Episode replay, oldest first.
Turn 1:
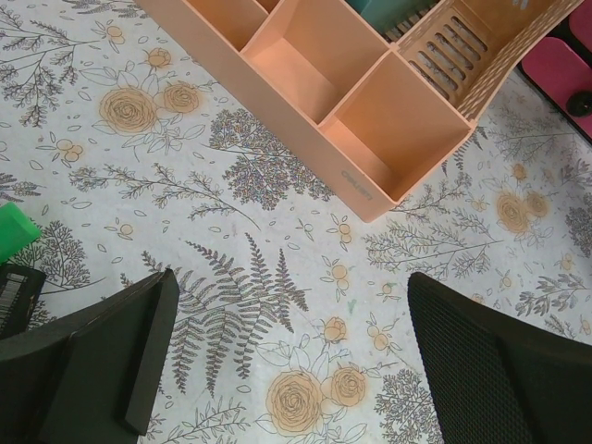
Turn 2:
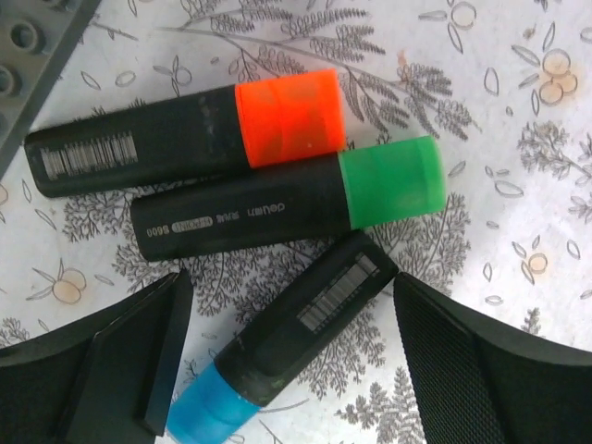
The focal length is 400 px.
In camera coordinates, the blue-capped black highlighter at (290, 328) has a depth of fourteen centimetres.
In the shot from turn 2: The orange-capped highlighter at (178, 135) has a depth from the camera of thirteen centimetres.
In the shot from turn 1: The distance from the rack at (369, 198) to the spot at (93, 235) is twenty centimetres.
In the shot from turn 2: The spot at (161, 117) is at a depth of thirteen centimetres.
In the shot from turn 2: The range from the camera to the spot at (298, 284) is fourteen centimetres.
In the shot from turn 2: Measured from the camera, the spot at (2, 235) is fifteen centimetres away.
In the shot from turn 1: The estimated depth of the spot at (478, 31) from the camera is forty-eight centimetres.
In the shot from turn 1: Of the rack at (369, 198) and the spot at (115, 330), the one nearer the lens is the spot at (115, 330).
